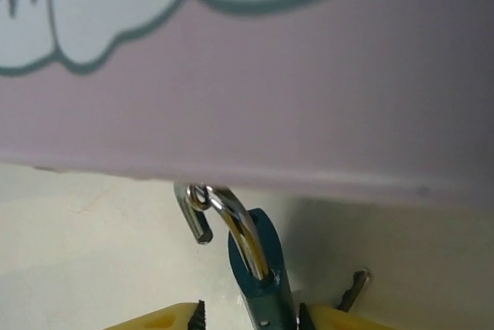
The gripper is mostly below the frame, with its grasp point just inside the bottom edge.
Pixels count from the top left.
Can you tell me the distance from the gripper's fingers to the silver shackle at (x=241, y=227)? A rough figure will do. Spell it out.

Thirty millimetres.

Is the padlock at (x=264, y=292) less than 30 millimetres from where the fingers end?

Yep.

